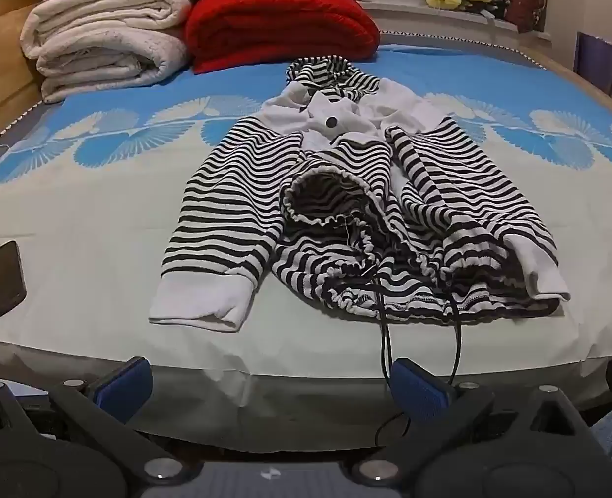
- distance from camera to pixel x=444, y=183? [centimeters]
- approx. 48.3 centimeters
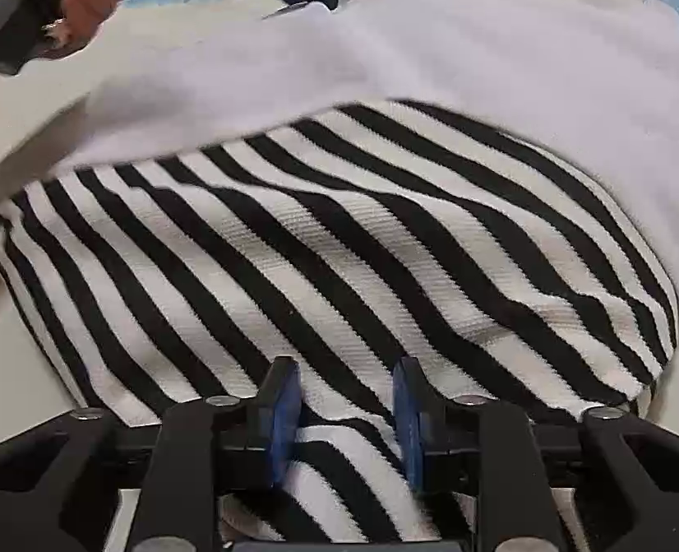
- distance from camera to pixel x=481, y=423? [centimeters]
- approx. 9.1 centimeters
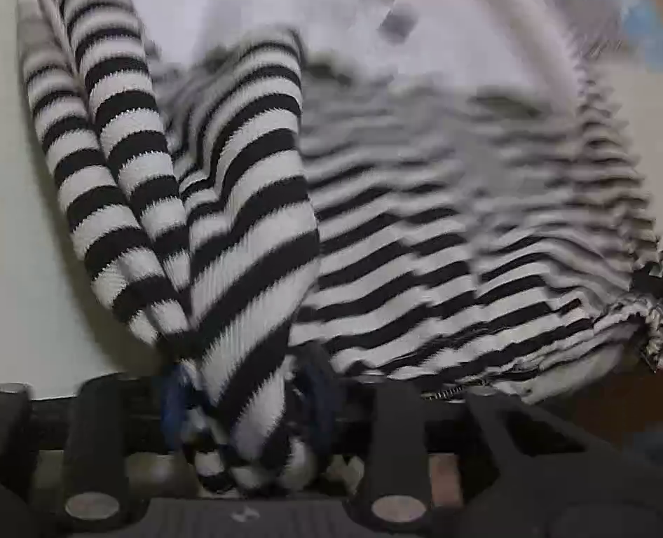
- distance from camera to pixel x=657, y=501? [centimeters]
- approx. 5.8 centimeters
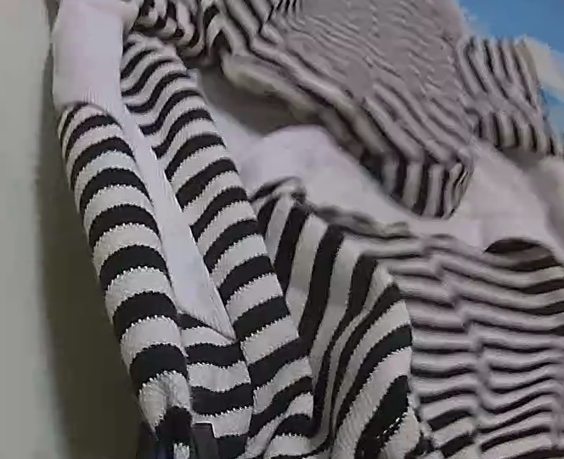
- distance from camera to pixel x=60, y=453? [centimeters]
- approx. 20.7 centimeters
